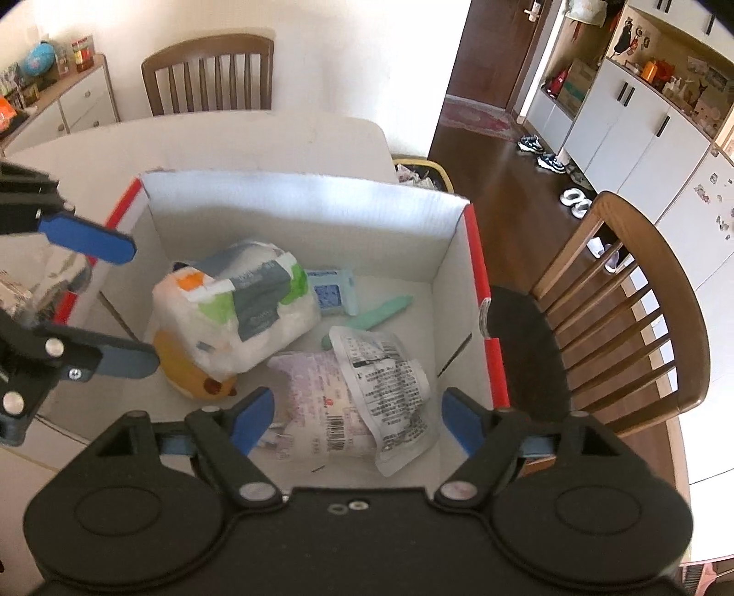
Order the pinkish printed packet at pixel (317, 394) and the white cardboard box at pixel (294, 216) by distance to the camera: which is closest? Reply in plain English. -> The pinkish printed packet, I think.
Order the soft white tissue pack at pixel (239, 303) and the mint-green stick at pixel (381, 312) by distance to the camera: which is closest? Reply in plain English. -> The soft white tissue pack, I think.
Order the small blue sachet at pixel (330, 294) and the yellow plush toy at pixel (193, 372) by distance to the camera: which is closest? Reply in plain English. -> The yellow plush toy, I think.
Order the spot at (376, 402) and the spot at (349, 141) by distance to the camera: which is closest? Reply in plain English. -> The spot at (376, 402), I think.
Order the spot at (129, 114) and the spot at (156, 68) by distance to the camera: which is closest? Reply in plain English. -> The spot at (156, 68), I think.
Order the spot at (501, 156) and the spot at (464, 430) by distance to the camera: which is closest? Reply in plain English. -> The spot at (464, 430), I think.
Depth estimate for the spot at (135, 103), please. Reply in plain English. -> That's 87.2 centimeters.
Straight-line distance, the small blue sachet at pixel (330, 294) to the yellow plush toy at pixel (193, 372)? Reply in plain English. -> It comes to 12.9 centimeters.
